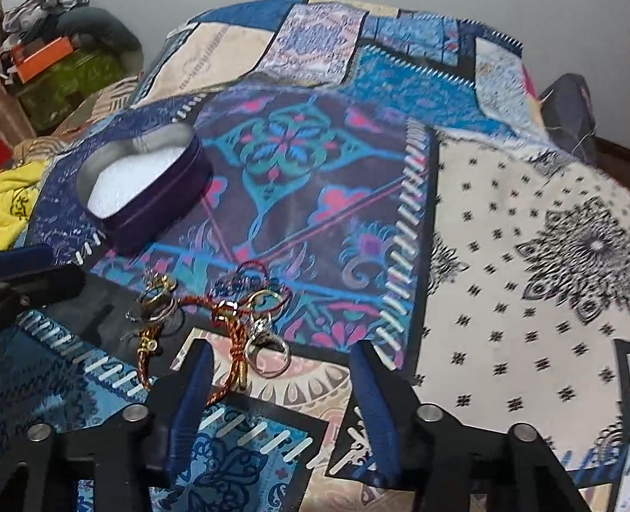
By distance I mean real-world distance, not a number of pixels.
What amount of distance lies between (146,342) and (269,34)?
64.3cm

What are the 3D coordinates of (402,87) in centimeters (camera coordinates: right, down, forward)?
(14.8, -27.4, 48.8)

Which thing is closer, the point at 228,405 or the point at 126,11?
the point at 228,405

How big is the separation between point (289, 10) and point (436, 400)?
76.6cm

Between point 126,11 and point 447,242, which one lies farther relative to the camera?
point 126,11

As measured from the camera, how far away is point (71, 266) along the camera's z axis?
139 mm

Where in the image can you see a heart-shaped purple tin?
[137,189]

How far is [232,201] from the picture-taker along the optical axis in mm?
217

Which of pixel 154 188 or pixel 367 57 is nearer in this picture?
pixel 154 188

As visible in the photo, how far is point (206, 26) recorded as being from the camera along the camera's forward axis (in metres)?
0.553

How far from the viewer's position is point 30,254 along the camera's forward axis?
0.153m

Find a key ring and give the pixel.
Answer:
(267, 342)

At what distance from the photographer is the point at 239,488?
0.109 m

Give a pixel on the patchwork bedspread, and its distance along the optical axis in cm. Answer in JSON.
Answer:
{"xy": [533, 244], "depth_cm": 17.7}

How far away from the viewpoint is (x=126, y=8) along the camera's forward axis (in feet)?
3.730

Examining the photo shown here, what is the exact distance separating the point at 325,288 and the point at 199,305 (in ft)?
0.226

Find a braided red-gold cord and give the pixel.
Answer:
[234,358]

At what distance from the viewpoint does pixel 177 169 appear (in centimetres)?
19.4

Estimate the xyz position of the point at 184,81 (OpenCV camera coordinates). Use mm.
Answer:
(-220, -309, 500)

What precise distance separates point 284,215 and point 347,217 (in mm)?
39

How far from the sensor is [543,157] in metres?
0.237
